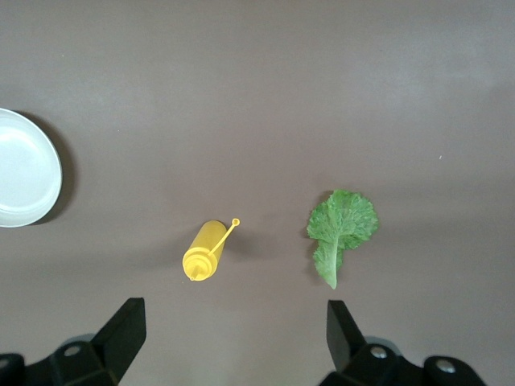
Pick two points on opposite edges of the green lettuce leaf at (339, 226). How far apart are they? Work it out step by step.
True size ≈ 14.3 cm
Endpoints: (314, 262), (361, 196)
Size in pixels = √((361 − 314)² + (262 − 196)²) = 81 px
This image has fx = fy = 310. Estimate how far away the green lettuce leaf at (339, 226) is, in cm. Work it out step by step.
Distance = focal length × true size / size in pixels = 310 × 14.3 / 81 = 54.7 cm
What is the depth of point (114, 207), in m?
0.55
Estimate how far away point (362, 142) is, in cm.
53.3
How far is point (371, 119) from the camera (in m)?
0.53
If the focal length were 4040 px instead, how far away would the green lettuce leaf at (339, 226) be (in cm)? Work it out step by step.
Distance = focal length × true size / size in pixels = 4040 × 14.3 / 81 = 713.2 cm
